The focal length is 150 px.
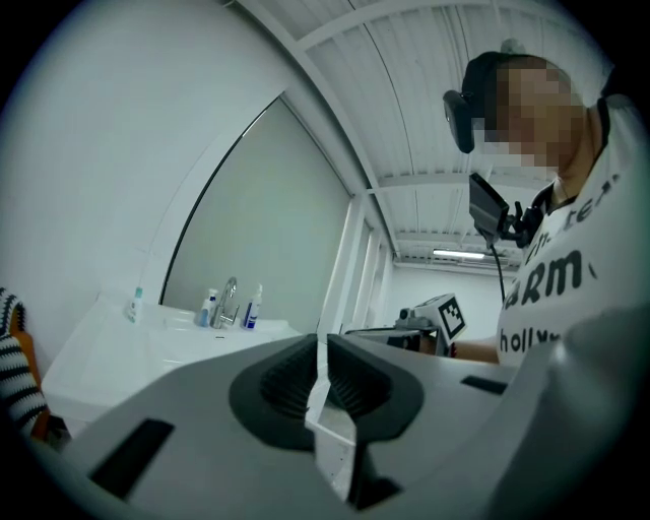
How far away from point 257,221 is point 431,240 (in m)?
3.175

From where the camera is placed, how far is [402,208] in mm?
2434

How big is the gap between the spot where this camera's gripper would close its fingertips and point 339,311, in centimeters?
166.3

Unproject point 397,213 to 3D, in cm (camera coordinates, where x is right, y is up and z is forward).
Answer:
(133.8, 86.4, 260.0)

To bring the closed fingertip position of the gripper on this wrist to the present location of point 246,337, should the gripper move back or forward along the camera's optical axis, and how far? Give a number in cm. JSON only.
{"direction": "forward", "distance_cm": 52.1}

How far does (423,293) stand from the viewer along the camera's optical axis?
351.7 cm

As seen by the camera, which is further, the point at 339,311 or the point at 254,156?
the point at 339,311

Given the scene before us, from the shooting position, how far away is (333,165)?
5.211 ft

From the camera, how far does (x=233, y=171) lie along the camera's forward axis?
0.766 meters

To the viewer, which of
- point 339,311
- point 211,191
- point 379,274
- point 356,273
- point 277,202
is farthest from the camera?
point 379,274

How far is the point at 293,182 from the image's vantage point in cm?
116.7

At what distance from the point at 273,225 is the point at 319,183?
724mm

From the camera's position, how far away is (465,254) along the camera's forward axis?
251.1cm

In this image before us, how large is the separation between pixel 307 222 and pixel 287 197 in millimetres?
298

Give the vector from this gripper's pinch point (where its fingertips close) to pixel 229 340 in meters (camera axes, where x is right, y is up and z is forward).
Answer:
(-0.424, -0.296, 0.451)

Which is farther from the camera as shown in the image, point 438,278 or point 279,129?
point 438,278

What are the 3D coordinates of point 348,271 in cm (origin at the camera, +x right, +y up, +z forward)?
(28.4, -12.9, 178.4)

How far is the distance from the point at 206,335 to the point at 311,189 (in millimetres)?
1351

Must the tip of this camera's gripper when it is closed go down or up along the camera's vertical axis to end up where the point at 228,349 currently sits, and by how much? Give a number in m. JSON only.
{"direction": "down", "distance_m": 0.335}

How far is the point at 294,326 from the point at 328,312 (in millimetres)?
473

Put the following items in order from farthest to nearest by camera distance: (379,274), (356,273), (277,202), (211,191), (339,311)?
1. (379,274)
2. (356,273)
3. (339,311)
4. (277,202)
5. (211,191)

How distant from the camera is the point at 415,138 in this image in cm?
124.7

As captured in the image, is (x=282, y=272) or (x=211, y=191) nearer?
(x=211, y=191)

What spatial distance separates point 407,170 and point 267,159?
172.9cm

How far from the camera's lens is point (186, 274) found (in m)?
0.630

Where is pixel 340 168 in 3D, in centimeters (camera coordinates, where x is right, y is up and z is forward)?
(18.8, 109.2, 164.1)

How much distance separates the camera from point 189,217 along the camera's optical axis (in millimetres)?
613
